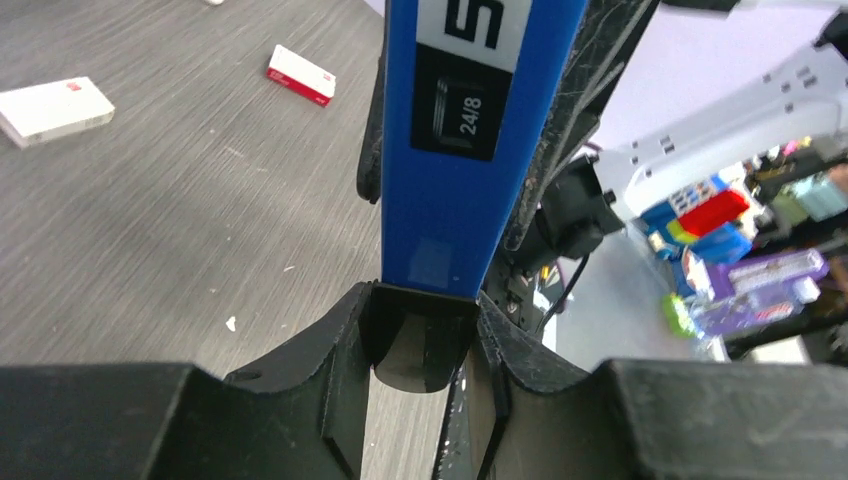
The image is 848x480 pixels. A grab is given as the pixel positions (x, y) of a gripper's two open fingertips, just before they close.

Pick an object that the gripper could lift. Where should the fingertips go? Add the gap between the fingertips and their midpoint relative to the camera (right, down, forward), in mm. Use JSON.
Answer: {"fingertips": [[257, 59], [336, 103]], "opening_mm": 89, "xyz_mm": [-132, -169, 454]}

